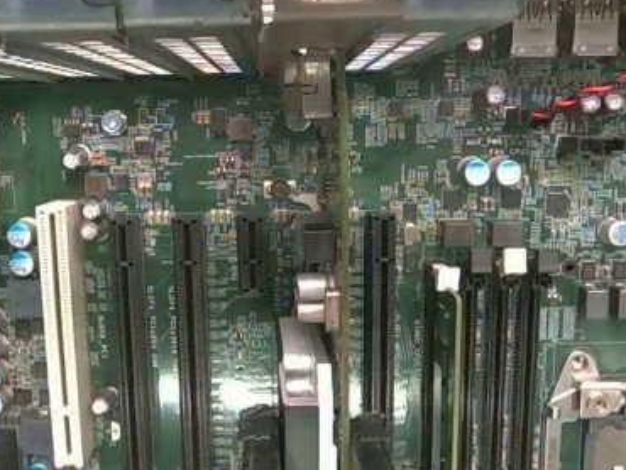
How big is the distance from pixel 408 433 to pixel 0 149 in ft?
0.538

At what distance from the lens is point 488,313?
0.220 m

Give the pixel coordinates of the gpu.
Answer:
(320, 372)

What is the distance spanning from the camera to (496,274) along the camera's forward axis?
214 mm

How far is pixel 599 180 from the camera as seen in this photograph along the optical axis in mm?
218

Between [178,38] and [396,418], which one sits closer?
[178,38]

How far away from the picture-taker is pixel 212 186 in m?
0.213

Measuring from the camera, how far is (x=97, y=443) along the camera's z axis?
0.737 feet

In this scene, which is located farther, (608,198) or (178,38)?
(608,198)

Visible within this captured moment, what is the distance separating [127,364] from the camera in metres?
0.219

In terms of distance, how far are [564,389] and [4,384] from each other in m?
0.188

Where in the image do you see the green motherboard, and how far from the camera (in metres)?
[227, 176], 0.213 metres

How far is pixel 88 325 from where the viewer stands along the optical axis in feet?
0.712

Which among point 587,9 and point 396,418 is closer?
point 587,9

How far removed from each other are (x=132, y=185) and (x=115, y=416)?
7.9 centimetres

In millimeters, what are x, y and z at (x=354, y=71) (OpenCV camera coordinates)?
(13, -51, 209)

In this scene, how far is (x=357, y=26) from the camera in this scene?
11.0 centimetres

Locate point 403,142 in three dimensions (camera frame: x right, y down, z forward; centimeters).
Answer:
(2.9, -2.9, 21.4)
